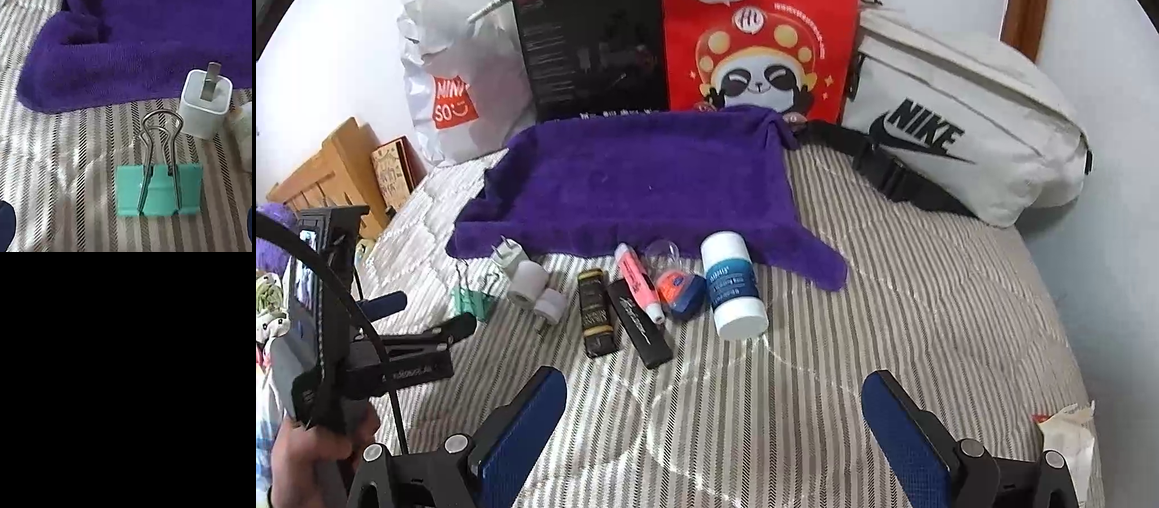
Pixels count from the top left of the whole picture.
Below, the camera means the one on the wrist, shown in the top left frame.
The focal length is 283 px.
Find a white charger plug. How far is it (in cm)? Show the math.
Position in the image: (204, 105)
Opposite edges: (181, 95), (229, 105)
Size in pixels = √((229 - 181)² + (105 - 95)²) = 49 px
True size ≈ 2.7 cm
Distance from the camera = focal length × true size / size in pixels = 283 × 2.7 / 49 = 15.6 cm
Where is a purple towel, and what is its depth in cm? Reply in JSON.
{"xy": [210, 19], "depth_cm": 22.6}
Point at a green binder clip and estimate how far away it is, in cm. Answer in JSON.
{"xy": [158, 181], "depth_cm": 13.5}
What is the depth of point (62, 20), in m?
0.169
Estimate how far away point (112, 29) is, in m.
0.215
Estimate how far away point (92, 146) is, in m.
0.161
